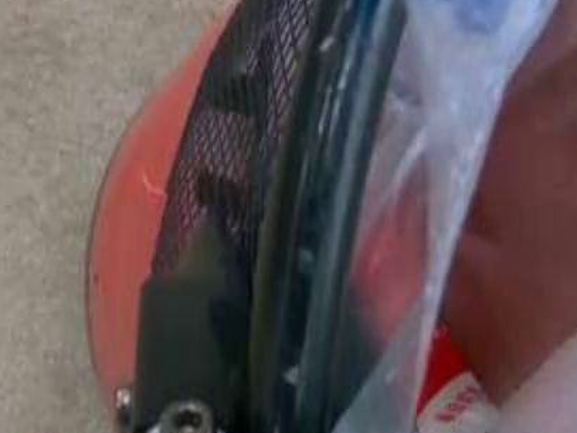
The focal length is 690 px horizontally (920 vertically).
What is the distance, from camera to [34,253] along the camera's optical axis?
0.349 metres

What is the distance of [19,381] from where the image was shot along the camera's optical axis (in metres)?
0.336

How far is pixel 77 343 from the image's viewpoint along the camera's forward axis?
353 mm

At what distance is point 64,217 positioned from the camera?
360 mm

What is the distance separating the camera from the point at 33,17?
0.368 m

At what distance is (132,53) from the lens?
393 millimetres

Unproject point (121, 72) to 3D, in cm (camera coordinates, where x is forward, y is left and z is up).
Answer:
(38.7, 9.6, 6.1)

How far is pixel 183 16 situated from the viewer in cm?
41.1

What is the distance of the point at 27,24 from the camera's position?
0.366 m

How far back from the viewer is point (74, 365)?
1.151ft
